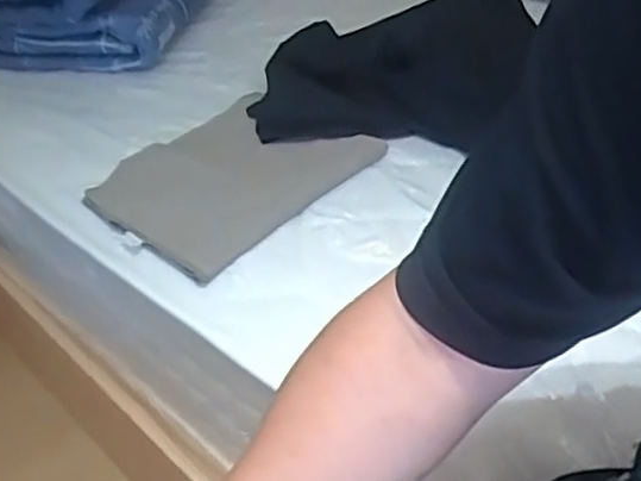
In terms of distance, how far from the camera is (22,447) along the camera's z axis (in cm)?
129.1

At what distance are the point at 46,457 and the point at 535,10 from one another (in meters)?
1.070

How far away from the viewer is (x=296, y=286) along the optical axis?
0.732 metres

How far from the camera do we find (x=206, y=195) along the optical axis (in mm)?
846

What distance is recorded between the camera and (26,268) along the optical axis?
0.996 metres

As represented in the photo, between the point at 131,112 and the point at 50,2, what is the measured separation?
0.676 feet

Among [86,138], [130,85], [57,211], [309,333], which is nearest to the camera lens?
[309,333]

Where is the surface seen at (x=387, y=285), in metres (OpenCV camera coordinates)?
(0.036, 0.024, 0.408)

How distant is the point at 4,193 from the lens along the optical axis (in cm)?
90.9

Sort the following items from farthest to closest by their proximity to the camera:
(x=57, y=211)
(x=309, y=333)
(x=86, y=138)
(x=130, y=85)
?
(x=130, y=85) → (x=86, y=138) → (x=57, y=211) → (x=309, y=333)

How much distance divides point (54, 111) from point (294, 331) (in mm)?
544

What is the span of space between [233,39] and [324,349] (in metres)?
0.873

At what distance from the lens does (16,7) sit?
41.68 inches

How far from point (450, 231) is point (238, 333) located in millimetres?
372

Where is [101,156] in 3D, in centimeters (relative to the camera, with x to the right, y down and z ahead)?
(-27.4, -10.5, 91.6)

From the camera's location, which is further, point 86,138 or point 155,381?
point 86,138

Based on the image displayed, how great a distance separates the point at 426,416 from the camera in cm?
39.3

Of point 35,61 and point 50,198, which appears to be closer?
point 50,198

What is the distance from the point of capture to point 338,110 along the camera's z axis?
913 millimetres

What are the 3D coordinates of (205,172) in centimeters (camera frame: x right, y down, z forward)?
(-13.6, -8.1, 87.2)

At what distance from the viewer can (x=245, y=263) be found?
2.499 feet

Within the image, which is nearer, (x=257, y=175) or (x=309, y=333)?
(x=309, y=333)

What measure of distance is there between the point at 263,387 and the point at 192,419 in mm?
203
